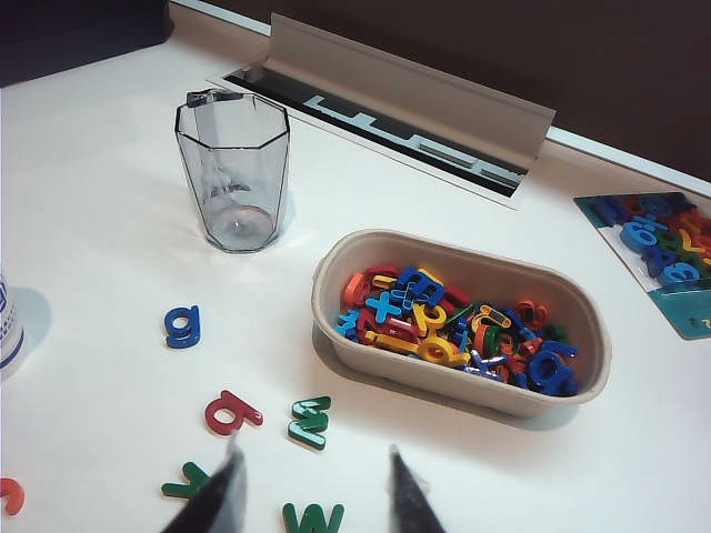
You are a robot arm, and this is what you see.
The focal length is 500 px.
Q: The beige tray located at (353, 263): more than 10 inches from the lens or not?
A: Yes.
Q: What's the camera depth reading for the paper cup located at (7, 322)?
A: 11.7 inches.
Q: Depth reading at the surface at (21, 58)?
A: 21.4 inches, roughly.
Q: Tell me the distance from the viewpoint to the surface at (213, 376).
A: About 12.9 inches.
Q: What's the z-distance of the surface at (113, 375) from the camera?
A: 12.6 inches.
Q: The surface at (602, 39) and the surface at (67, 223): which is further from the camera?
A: Farther: the surface at (602, 39)
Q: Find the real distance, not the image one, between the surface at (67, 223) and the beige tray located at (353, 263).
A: Roughly 9.4 inches.
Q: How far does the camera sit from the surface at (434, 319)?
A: 13.6 inches from the camera.
